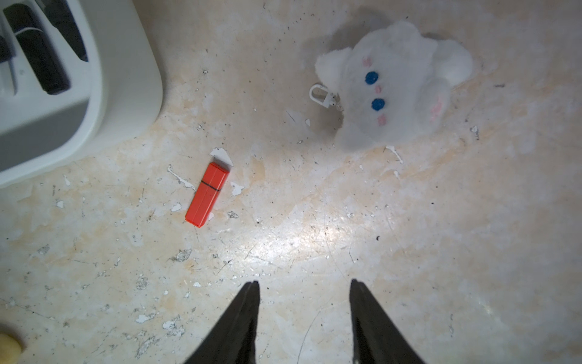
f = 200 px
(1) how far is the white plush cat keychain off the gripper line vertically in the hand cam
Solution: Approximately 7.7 centimeters up.
(2) Must the end effector translate rightward to align with the orange-red drive? Write 1 for yes and 0 for no.
Solution: 0
(3) How far left or right should I steer the arm to line up with the white plush cat keychain?
Solution: That's 5.6 centimeters to the right.
